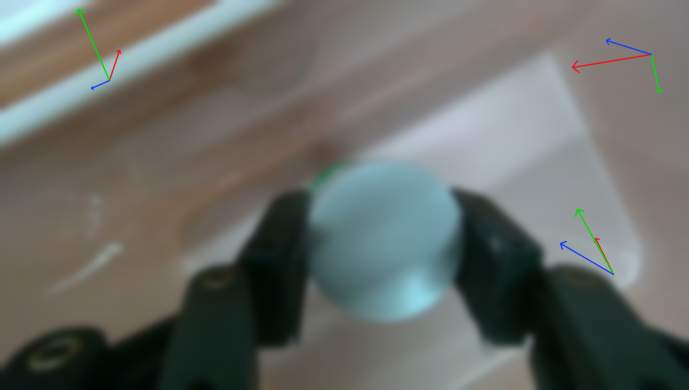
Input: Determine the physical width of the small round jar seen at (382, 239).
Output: My estimate is 40 millimetres.
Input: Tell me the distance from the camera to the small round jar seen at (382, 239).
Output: I'd estimate 88 millimetres.
